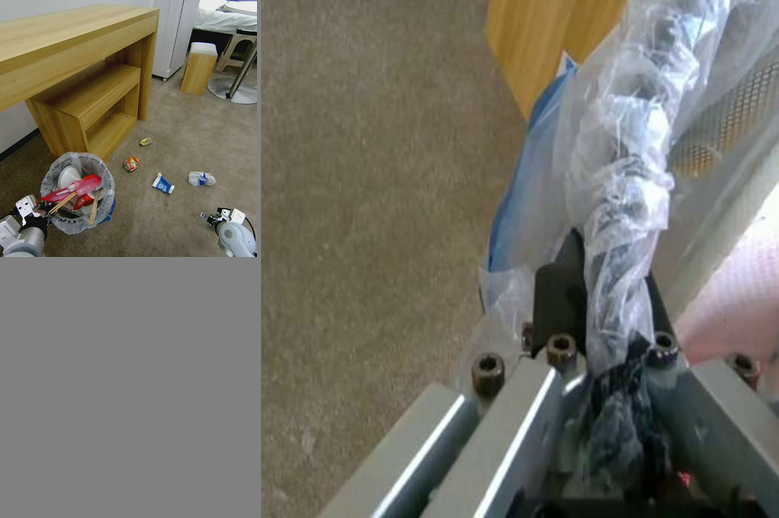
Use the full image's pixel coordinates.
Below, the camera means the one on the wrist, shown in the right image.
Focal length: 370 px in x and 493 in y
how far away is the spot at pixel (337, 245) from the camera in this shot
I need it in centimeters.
48.0 cm.

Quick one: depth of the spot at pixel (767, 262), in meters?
0.158 m.

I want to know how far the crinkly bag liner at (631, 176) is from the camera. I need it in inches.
4.3 in.

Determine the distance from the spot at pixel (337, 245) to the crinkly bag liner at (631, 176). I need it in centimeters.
45.3 cm.

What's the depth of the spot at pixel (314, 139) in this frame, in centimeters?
52.4 cm.

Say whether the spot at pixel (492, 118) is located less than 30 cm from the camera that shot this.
No.

